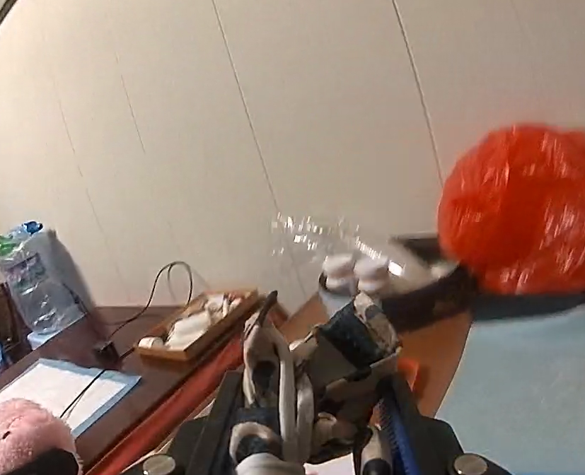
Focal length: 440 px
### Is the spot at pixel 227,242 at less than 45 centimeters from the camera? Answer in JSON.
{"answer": false}

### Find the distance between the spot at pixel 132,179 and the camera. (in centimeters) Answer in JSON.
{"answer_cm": 124.5}

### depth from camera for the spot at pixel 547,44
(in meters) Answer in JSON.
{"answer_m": 0.586}

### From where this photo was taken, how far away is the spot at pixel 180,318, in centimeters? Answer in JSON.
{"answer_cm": 110.8}

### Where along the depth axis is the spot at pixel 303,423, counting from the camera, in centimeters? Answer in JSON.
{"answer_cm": 9.4}

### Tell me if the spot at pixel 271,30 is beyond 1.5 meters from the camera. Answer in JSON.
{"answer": false}

